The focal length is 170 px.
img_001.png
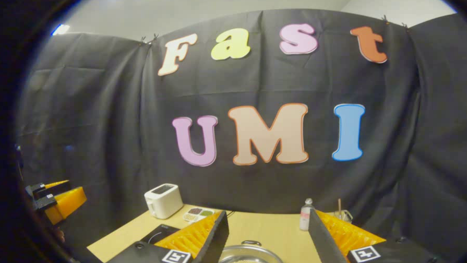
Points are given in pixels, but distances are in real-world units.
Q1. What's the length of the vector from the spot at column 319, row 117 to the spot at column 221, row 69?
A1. 22.9 inches

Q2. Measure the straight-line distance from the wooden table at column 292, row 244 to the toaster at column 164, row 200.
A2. 27.0 inches

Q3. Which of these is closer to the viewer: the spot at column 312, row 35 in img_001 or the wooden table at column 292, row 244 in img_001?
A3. the wooden table at column 292, row 244 in img_001

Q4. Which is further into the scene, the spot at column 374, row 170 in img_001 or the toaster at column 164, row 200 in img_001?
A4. the toaster at column 164, row 200 in img_001

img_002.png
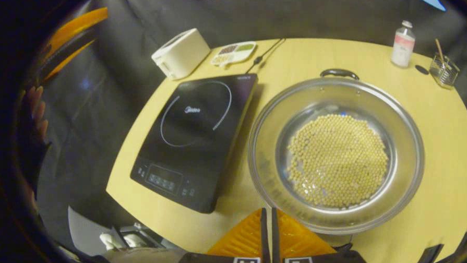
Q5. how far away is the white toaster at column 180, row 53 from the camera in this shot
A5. 21.2 inches

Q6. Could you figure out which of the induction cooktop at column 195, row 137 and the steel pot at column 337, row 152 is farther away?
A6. the induction cooktop

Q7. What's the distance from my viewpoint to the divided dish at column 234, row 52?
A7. 22.5 inches

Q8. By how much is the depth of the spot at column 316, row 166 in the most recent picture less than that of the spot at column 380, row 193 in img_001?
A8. 13.0 inches

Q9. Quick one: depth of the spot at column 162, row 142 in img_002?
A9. 13.9 inches

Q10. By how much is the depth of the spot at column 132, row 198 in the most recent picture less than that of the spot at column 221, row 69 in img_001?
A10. 18.6 inches

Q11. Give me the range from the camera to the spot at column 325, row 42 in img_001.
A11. 26.7 inches

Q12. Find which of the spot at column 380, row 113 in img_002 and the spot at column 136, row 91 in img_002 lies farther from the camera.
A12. the spot at column 136, row 91 in img_002

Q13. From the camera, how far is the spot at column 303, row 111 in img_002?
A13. 11.4 inches

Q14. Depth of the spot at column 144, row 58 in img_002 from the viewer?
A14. 25.0 inches

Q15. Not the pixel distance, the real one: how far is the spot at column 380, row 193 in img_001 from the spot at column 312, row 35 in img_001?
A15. 42.3 inches

